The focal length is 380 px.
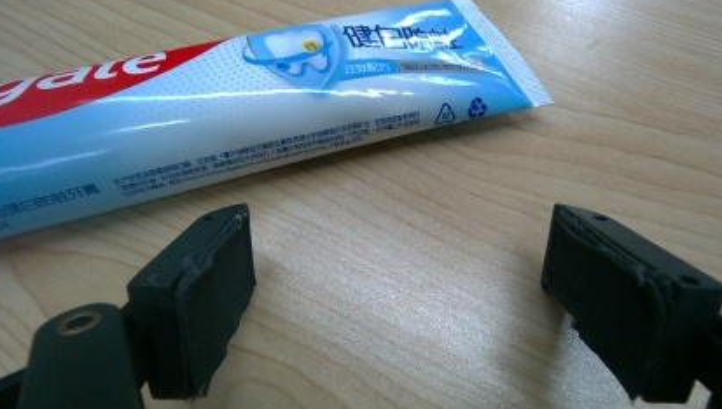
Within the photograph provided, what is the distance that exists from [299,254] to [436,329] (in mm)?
42

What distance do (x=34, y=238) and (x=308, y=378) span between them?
92 millimetres

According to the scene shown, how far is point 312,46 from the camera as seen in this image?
111 mm

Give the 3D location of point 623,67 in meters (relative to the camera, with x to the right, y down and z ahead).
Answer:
(0.099, -0.052, 0.141)

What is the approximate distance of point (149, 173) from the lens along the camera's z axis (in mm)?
98

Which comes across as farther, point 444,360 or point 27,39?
point 27,39

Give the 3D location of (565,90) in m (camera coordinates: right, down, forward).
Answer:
(0.074, -0.042, 0.136)

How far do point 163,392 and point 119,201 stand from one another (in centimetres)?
6.1

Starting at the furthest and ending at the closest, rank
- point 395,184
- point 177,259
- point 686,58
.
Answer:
point 686,58, point 395,184, point 177,259

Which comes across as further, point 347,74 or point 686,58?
point 686,58

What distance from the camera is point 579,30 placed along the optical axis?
0.152 m

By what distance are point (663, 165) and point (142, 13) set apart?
0.680 ft

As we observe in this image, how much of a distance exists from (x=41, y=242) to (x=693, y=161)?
203mm

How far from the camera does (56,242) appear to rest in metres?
0.112

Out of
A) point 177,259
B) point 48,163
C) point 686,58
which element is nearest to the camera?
point 177,259

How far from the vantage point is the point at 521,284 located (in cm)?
10.3

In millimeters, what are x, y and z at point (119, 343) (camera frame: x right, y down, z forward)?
(-32, 19, 51)

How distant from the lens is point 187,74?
9.9cm

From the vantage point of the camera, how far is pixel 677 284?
0.058 m

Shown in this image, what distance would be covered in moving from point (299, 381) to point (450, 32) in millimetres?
119

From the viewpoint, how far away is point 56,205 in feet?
0.315

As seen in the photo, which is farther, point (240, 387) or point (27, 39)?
point (27, 39)

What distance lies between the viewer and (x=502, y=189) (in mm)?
117
